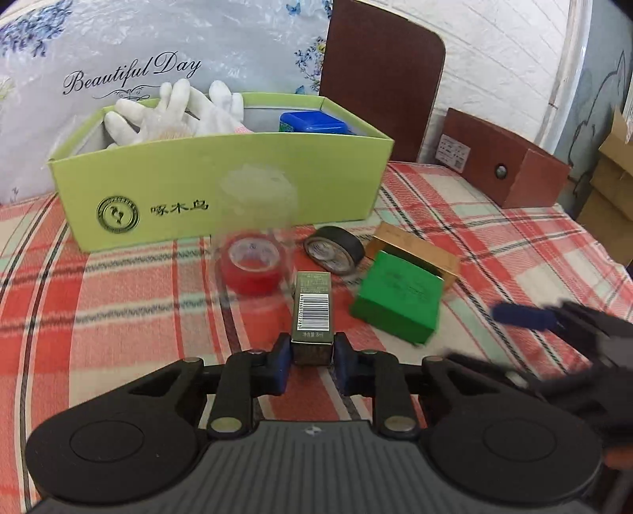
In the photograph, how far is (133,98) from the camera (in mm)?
252

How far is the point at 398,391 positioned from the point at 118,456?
73mm

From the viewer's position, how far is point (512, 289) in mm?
258

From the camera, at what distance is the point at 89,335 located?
0.146 metres

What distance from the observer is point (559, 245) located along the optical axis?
14.64 inches

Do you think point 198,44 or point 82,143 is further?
point 198,44

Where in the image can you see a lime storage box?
[222,190]

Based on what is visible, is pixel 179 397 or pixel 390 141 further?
pixel 390 141

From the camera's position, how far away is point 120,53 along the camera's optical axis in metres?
0.206

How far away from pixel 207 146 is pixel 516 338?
29.2 centimetres

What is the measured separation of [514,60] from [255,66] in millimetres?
566

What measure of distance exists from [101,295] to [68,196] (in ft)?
0.258

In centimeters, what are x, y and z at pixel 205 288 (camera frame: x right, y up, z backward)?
(-7.4, -1.4, -19.4)

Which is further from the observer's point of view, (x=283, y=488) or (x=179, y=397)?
(x=179, y=397)

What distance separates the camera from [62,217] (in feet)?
0.714

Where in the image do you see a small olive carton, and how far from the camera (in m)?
(313, 307), 0.152 m

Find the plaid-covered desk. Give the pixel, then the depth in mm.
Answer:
(119, 316), 162 mm

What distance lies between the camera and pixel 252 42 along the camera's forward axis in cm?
26.4

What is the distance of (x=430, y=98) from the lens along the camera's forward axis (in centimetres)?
39.7

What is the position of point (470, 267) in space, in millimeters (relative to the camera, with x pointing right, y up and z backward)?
(163, -1, -271)
